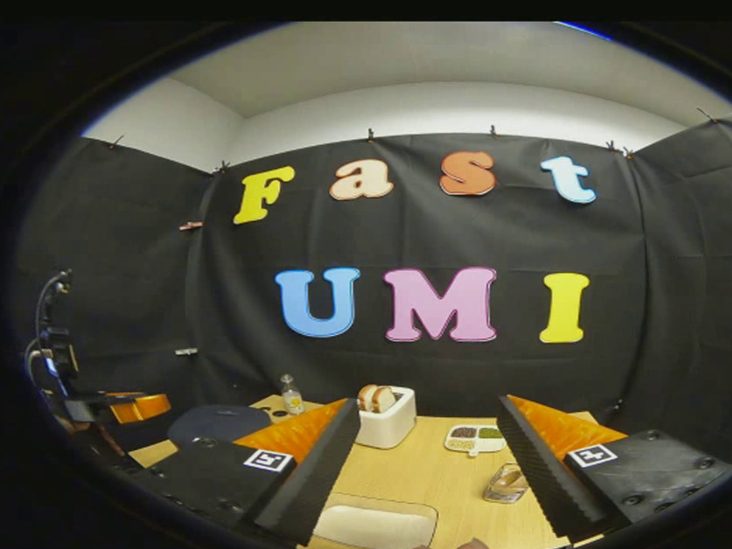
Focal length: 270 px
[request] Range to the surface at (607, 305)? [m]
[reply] 0.596 m.
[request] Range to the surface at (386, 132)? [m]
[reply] 0.920 m.
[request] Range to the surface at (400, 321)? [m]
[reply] 0.831 m.
